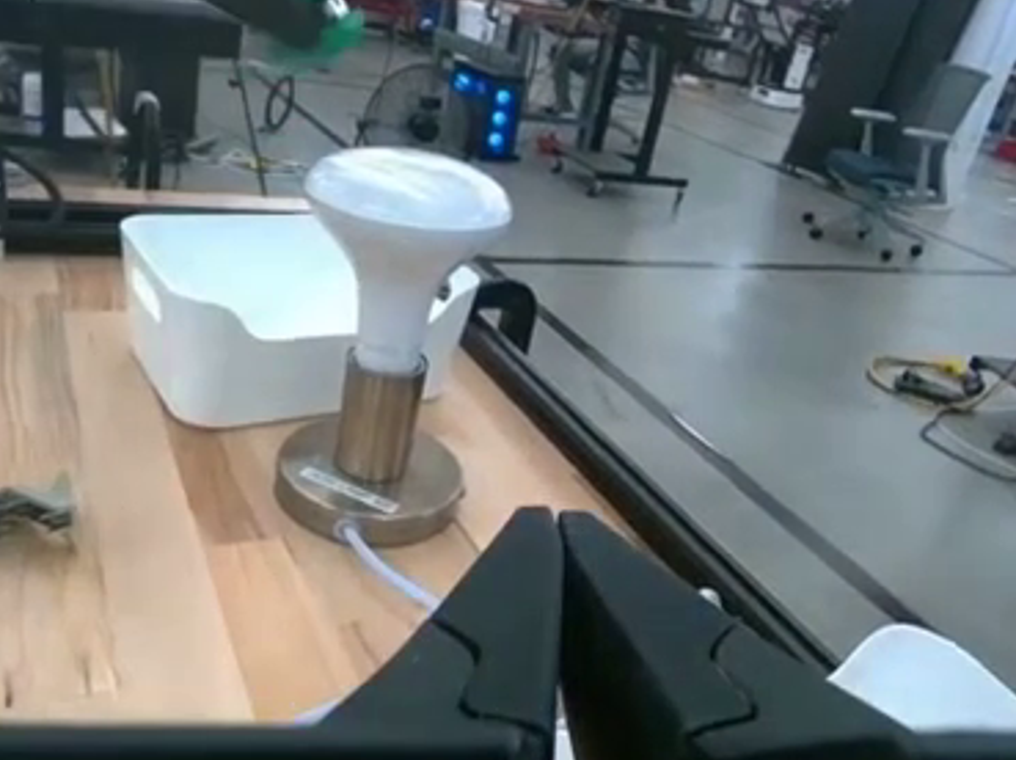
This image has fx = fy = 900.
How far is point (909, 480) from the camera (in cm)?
255.8
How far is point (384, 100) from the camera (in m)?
4.656
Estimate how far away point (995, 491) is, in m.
2.614
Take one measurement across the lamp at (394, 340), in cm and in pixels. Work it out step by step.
Physical size ~ 18.3 cm
Edges: (374, 540), (413, 151)
Apparent size = sqrt((413 - 374)**2 + (540 - 151)**2) = 391 px
